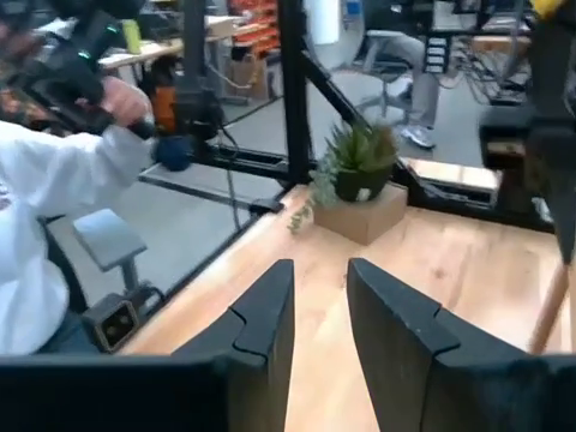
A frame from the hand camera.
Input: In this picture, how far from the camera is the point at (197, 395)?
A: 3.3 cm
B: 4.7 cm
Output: A
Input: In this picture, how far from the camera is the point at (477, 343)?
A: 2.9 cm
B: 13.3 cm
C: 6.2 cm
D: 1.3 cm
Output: C
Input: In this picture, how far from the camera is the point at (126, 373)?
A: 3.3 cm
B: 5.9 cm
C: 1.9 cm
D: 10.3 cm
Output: A
